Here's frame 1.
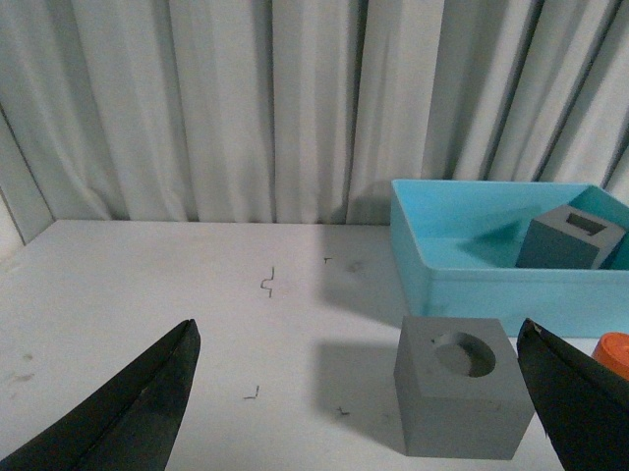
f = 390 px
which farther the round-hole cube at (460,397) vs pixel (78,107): Pixel (78,107).
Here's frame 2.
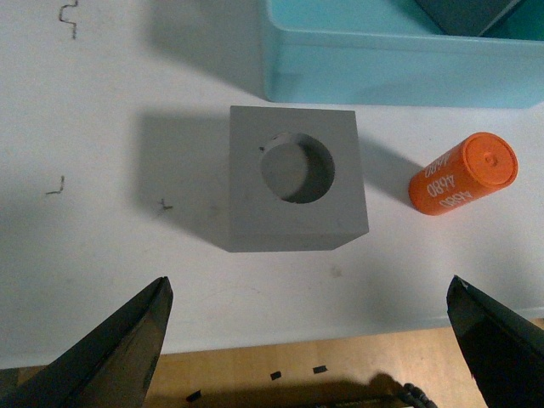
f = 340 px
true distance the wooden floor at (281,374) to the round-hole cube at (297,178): 92 centimetres.
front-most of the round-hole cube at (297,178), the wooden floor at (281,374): The round-hole cube.
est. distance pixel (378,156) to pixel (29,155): 31 centimetres.
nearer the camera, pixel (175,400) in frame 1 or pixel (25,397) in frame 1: Pixel (175,400) in frame 1.
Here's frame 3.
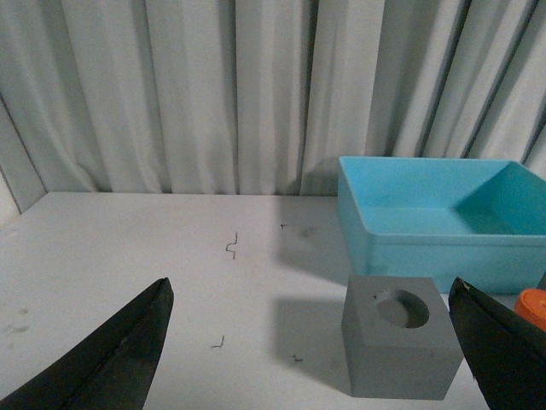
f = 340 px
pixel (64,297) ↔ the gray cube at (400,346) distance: 42 centimetres.
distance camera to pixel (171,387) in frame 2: 96 centimetres.
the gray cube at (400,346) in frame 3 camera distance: 29 centimetres.
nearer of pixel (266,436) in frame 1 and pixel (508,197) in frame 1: Pixel (266,436) in frame 1.
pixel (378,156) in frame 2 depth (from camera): 32 centimetres.
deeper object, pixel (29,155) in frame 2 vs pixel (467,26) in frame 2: Pixel (467,26) in frame 2.
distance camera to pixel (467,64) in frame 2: 27 centimetres.
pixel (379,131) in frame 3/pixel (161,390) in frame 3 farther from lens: Pixel (379,131) in frame 3.
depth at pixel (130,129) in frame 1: 57 centimetres.
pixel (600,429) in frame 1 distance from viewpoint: 7 centimetres.
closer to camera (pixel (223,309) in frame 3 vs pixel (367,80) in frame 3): Pixel (223,309) in frame 3.
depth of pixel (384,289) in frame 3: 35 centimetres.
